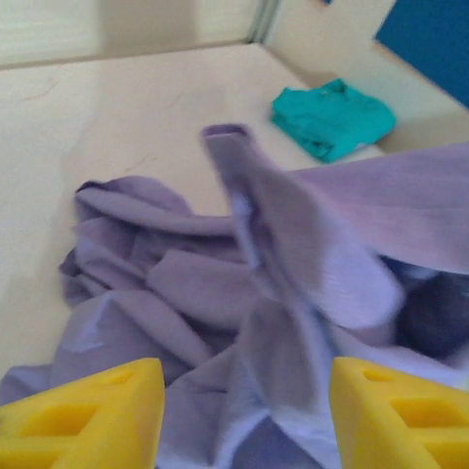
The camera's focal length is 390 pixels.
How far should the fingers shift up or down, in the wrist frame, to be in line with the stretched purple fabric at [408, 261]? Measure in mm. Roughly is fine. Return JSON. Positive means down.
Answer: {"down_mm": -15}
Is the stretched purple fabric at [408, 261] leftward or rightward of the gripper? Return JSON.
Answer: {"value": "right"}
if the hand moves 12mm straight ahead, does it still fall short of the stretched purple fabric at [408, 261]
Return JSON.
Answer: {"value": true}
